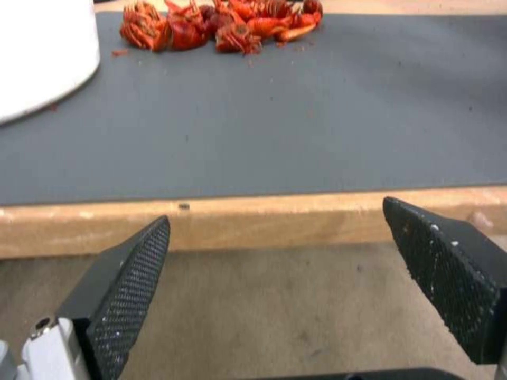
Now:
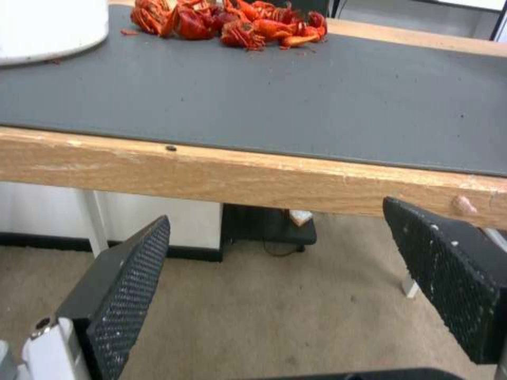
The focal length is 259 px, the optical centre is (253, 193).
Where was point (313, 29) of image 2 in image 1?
[309, 16]
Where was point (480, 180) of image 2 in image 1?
[495, 192]
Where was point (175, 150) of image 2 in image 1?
[188, 207]
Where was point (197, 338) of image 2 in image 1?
[211, 326]
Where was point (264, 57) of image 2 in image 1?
[262, 60]
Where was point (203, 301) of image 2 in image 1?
[213, 289]
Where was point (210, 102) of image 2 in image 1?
[215, 135]
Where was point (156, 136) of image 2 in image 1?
[167, 194]
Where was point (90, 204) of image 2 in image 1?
hidden
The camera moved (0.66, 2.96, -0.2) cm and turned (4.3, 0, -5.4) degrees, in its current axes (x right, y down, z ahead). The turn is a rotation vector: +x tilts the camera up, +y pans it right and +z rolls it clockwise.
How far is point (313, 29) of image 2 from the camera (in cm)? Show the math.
Match in image 1: (309, 16)
Lens distortion: small, but non-square pixels can throw off triangulation
Depth: about 38.6 cm
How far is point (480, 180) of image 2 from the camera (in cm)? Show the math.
Match in image 1: (495, 192)
Lens distortion: small
With the camera's turn undone = (495, 192) rotated by (-4.3, 0, 5.4) degrees = (495, 234)
Parallax in y = 234 - 180 = 54 px
Pixels from centre = 234 - 193 = 41 px
Depth = (focal length * move down - pixels from centre * move ahead) / parallax = (259 * 2.96 - 41 * (-0.2)) / 54 = (766.64 - (-8.2)) / 54 = 774.84 / 54 = 14.3 cm
